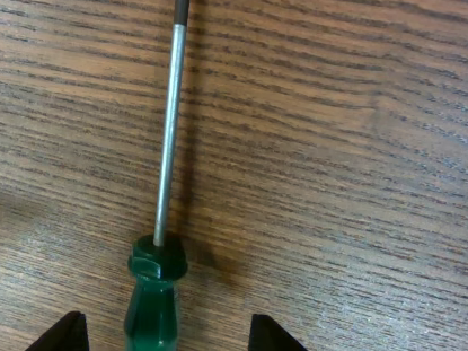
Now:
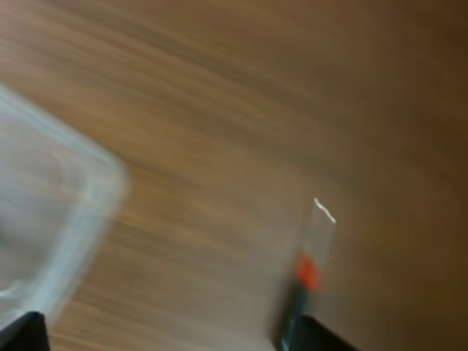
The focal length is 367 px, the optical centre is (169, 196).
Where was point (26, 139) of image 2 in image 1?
out of view
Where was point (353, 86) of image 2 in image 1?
out of view
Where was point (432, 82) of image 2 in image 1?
out of view
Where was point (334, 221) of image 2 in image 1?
out of view
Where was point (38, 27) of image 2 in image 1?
out of view
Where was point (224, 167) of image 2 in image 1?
out of view
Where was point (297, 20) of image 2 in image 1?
out of view
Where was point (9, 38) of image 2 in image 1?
out of view
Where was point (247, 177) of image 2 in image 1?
out of view
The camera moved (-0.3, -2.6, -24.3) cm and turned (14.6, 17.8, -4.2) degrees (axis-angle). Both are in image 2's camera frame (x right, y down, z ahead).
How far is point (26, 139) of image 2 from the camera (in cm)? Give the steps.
In image 1: out of view, so can't triangulate
Depth ≈ 31.0 cm
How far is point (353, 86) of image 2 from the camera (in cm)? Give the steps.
In image 1: out of view, so can't triangulate
Depth ≈ 34.3 cm
